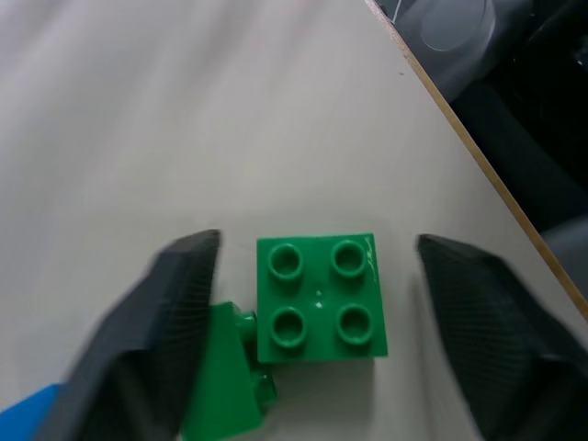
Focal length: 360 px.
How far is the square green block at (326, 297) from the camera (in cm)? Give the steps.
Real size ~ 3.0 cm
Edge pixels: (257, 301), (380, 295)
Size in pixels = sqrt((380 - 257)**2 + (301 - 295)**2) = 123 px
Distance from the camera = focal length * real size / size in pixels = 360 * 3.0 / 123 = 8.8 cm
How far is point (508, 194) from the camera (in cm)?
11.4
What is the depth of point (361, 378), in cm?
9.4
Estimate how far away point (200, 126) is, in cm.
13.3
